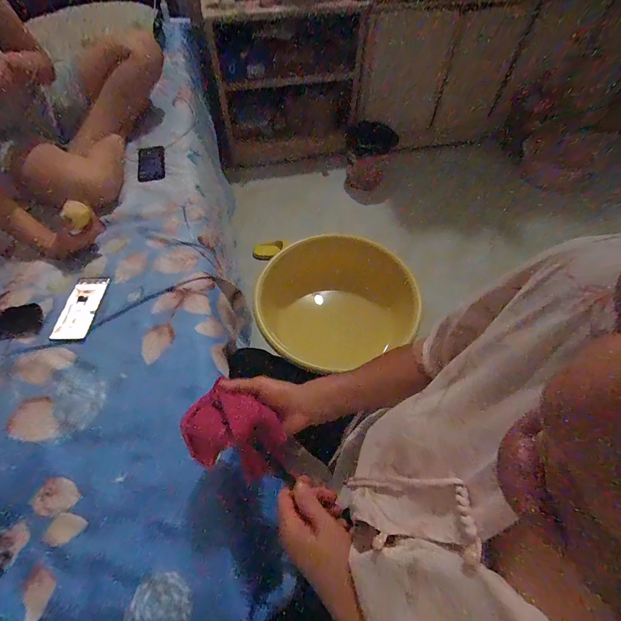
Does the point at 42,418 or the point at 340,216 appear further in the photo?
the point at 340,216

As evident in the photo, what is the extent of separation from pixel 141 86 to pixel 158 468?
44.86 inches

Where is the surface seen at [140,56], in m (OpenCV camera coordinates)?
(-0.514, -0.766, 0.993)

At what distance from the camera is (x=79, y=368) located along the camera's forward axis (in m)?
0.634

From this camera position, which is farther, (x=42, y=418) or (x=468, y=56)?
(x=42, y=418)

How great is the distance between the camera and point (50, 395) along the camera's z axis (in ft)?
1.978

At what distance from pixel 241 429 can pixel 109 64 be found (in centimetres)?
114.7

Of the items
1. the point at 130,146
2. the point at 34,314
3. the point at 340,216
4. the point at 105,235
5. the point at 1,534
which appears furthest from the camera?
the point at 340,216

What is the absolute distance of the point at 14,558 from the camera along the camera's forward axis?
0.459 meters

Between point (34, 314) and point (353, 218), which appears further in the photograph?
point (353, 218)

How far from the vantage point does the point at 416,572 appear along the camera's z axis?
263 mm

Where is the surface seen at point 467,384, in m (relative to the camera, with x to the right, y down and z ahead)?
(0.135, 0.063, 0.284)

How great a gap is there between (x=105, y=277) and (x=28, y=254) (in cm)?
22.0

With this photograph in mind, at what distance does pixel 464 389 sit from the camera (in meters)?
0.285

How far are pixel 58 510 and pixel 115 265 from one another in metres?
0.507

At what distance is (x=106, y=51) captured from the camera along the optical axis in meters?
0.941

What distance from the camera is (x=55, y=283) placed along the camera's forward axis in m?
0.751

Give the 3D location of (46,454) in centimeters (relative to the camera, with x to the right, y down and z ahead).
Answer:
(-43.3, 23.6, 54.1)

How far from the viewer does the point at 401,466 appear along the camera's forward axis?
325 millimetres

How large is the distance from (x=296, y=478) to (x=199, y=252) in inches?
23.37

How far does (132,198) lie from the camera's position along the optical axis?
0.920 m

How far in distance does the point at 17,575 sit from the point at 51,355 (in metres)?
0.358

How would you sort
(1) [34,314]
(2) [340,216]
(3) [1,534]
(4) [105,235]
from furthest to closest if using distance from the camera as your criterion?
(2) [340,216]
(4) [105,235]
(1) [34,314]
(3) [1,534]
